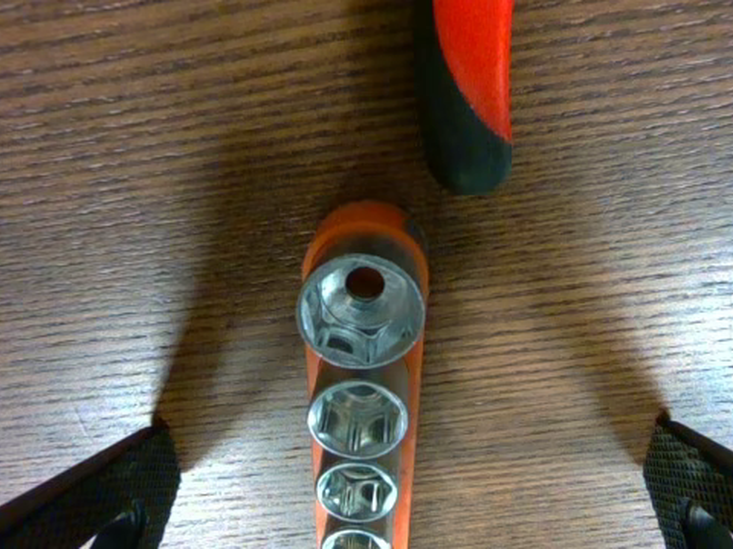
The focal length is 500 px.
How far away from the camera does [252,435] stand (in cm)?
9.9

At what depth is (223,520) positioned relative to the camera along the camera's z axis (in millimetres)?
109

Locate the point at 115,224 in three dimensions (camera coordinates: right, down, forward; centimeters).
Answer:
(-4.0, -0.8, 8.4)

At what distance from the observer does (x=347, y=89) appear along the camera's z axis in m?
0.072

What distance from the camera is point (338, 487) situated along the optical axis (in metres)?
0.076

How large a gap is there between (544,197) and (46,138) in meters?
0.076

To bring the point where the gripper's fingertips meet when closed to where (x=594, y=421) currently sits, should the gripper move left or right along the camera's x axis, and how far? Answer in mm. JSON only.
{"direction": "right", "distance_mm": 35}

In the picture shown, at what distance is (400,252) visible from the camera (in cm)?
6.5

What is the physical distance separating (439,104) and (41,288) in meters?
0.075

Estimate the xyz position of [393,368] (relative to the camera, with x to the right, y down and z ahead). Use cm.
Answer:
(0.4, 1.3, 6.8)

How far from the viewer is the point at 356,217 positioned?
7.2cm

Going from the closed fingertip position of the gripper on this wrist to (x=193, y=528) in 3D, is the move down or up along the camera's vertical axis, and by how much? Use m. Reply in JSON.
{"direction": "down", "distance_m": 0.021}

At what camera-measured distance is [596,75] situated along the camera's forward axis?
67mm

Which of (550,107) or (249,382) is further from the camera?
(249,382)

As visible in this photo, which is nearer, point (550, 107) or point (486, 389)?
point (550, 107)

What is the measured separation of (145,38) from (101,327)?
0.050 m

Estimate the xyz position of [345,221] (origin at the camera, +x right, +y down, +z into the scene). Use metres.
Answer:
(-0.003, -0.008, 0.071)

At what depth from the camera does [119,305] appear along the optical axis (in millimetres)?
90

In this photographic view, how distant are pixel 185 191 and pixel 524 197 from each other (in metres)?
0.053

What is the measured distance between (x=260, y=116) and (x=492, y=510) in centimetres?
8.8

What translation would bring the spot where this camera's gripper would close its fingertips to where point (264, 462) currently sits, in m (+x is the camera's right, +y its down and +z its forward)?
(-0.029, 0.004, 0.007)

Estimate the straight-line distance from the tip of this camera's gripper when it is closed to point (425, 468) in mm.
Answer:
7

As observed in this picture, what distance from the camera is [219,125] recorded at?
0.076m

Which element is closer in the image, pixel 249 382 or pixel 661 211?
pixel 661 211
